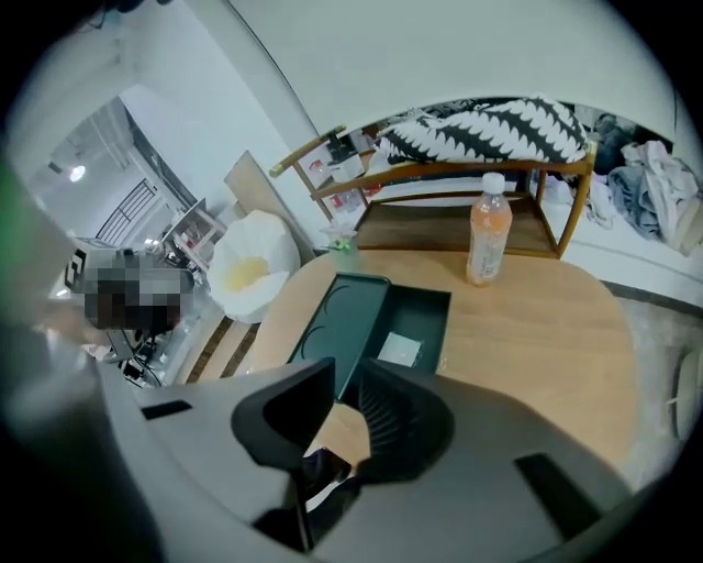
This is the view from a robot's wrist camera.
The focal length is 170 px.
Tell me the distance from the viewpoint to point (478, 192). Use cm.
The range from the camera to point (478, 192) is 47.9cm.

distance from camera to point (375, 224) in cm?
In camera coordinates, point (375, 224) has a depth of 64.1cm.

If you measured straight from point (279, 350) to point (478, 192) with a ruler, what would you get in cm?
The 3D distance between point (279, 350) and point (478, 192) comes to 86.3cm.

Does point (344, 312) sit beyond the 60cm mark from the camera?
no

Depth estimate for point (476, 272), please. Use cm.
Point (476, 272) sits 28.3cm from the camera.

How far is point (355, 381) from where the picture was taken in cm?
By my estimate, point (355, 381) is 26.7cm from the camera.

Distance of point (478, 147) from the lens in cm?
In camera coordinates, point (478, 147) has a depth of 16.9cm.

